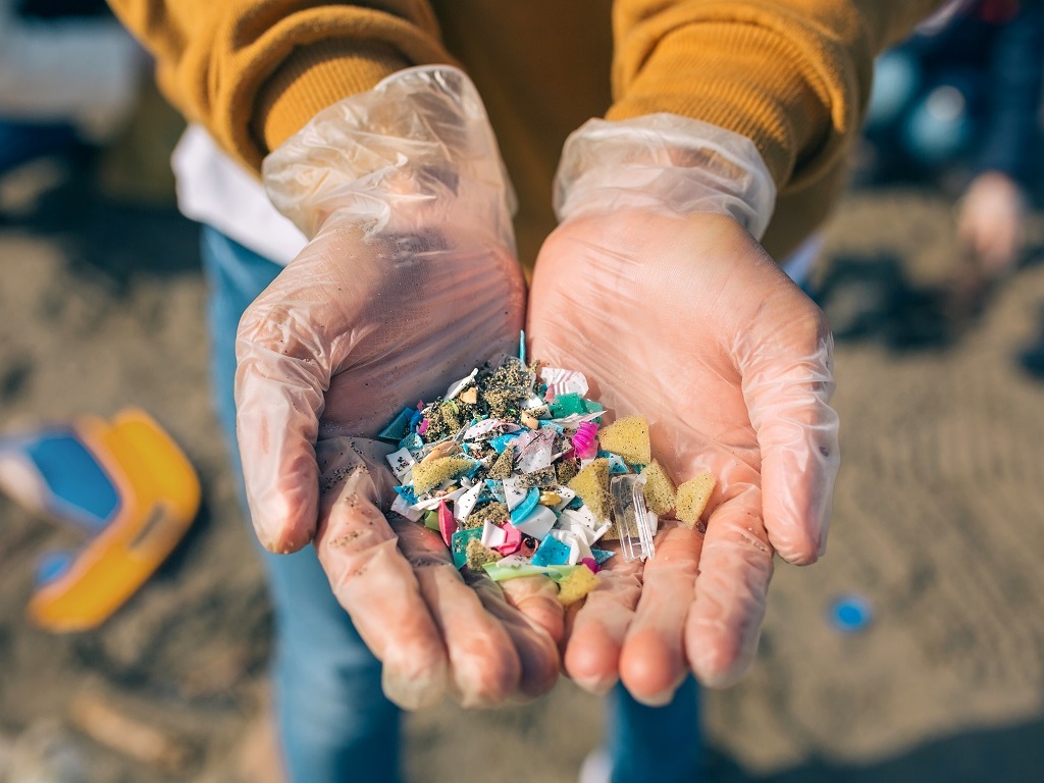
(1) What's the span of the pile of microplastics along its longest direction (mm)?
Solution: 109
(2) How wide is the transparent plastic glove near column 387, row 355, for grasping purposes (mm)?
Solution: 91
